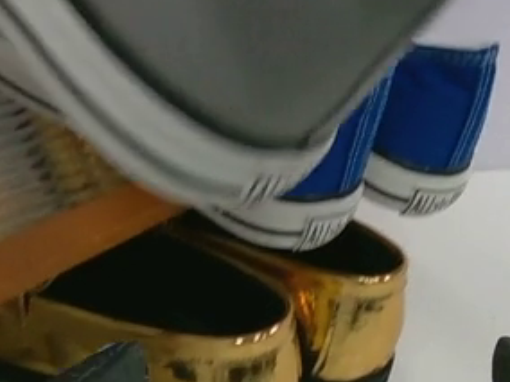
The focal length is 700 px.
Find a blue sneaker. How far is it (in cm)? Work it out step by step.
Pixel: (431, 124)
Edge pixels: (407, 214), (451, 49)
Apparent span = √((451 - 407)² + (214 - 49)²) = 171 px
True span ≈ 7.3 cm
Distance from the camera = focal length · true span / apparent span = 700 · 7.3 / 171 = 29.9 cm
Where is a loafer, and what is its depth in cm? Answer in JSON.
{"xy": [212, 325], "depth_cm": 29.3}
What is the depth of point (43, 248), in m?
0.251
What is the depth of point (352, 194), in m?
0.277
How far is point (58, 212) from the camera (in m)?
0.268
